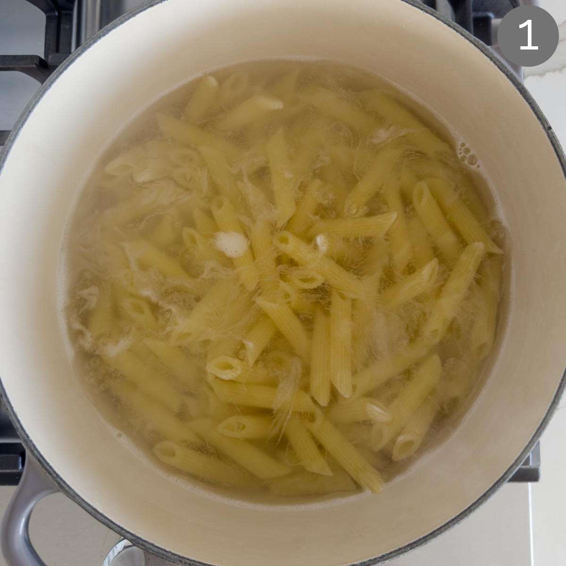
Give me the depth of the penne pasta at <259, 395>. In inches, please. Answer: 15.0
How much distance separates the camera from the pasta noodle at <282, 176>? In inches, please. Answer: 15.5
is the camera less than 30 in away from pixel <364, 478>
True or false? Answer: true
Can you measure the penne pasta at <259, 395> to the pasta noodle at <282, 176>? In inches, please. Answer: 4.1
Pixel <436, 248> is less than 7.9 in from camera, true? True or false? Answer: false
Less than 7 in between the lens and pixel <232, 32>? True or false? Answer: false
Range to pixel <231, 209>? In inches, please. Answer: 15.3
